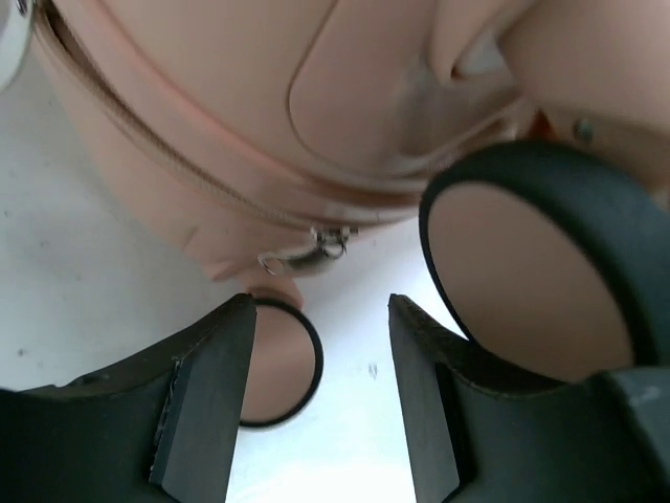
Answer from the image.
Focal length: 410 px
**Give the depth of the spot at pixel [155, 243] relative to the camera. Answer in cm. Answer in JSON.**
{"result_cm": 21.1}

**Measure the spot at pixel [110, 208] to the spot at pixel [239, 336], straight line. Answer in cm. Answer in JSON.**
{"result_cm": 12.7}

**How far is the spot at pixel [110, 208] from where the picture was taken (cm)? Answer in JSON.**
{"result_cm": 20.5}

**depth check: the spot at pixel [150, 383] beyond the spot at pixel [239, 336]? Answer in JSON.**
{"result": false}

